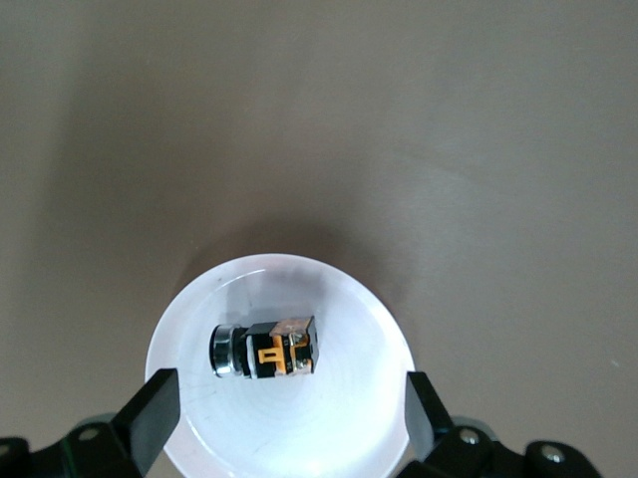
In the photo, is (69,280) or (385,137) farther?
(69,280)

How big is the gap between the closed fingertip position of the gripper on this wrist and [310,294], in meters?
0.103

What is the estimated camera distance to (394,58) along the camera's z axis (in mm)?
255

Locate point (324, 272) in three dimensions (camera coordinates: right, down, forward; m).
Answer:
(0.002, 0.021, 0.259)

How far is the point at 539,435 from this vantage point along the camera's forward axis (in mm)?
263

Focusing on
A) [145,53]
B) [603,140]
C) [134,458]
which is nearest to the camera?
[134,458]

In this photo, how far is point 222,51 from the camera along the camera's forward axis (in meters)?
0.266

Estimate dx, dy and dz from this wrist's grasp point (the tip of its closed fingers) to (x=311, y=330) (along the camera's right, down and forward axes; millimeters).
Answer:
(4, -1, 89)

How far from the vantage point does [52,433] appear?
30.2 cm

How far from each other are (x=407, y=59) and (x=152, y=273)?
23.4cm

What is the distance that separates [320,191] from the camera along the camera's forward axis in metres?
0.267

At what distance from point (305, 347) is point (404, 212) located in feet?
0.361

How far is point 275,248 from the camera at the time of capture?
10.76 inches

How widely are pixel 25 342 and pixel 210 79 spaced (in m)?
0.249

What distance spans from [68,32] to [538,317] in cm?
38.8

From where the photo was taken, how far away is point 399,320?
268 millimetres

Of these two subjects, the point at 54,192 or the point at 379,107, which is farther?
the point at 54,192

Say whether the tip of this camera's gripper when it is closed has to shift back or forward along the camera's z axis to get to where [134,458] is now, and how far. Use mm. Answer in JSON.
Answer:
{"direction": "back", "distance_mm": 51}

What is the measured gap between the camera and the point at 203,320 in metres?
0.270

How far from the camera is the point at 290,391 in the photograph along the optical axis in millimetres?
274

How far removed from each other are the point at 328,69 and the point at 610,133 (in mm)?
187

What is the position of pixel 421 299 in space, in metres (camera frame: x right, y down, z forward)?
(0.068, 0.040, 0.265)

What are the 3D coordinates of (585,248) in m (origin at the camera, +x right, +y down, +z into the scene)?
(0.174, 0.005, 0.251)

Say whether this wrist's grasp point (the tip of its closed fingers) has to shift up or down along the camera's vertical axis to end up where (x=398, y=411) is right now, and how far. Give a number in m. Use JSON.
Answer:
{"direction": "down", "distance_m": 0.057}

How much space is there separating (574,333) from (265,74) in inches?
10.75

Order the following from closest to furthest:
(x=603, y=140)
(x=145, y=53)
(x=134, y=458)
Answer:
(x=134, y=458) → (x=603, y=140) → (x=145, y=53)
